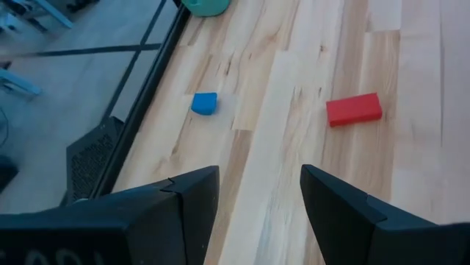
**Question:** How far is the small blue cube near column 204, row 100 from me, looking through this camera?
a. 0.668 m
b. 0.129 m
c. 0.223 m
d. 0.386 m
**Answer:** d. 0.386 m

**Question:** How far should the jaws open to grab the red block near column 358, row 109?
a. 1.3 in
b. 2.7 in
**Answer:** a. 1.3 in

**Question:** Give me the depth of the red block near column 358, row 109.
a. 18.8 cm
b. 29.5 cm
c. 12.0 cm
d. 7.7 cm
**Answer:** b. 29.5 cm

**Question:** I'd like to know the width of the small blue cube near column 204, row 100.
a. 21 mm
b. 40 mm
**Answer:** b. 40 mm

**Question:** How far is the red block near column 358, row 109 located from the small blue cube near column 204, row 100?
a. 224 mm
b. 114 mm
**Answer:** a. 224 mm

